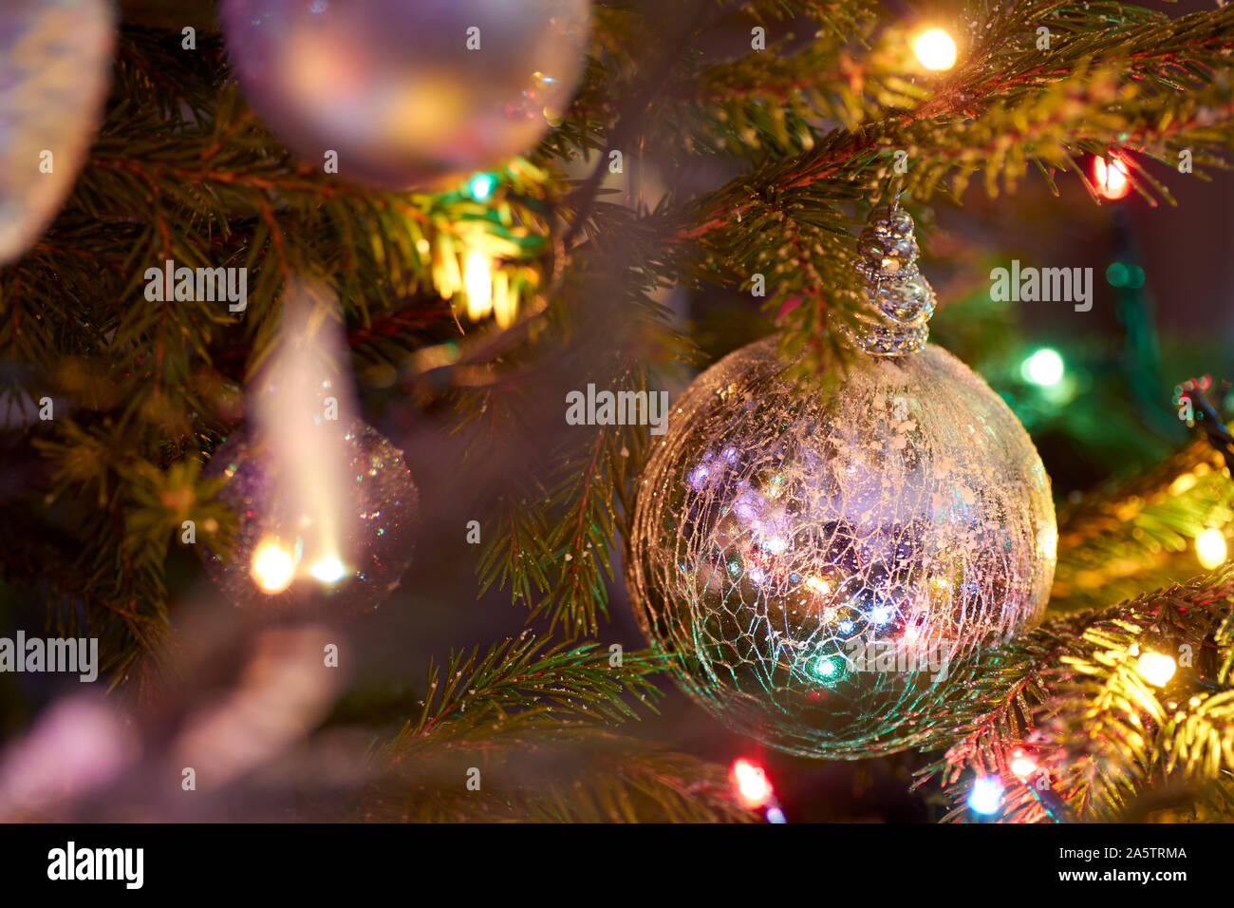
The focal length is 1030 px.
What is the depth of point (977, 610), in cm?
26.6
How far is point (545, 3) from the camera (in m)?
0.226
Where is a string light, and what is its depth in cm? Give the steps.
Pixel: (477, 284)
Edges: (476, 249), (477, 320)
Size in pixels = √((477 − 476)² + (320 − 249)²) = 71 px
True size ≈ 1.5 cm
Distance from the camera = focal length × true size / size in pixels = 1030 × 1.5 / 71 = 21.8 cm
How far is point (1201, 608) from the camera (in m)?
0.265
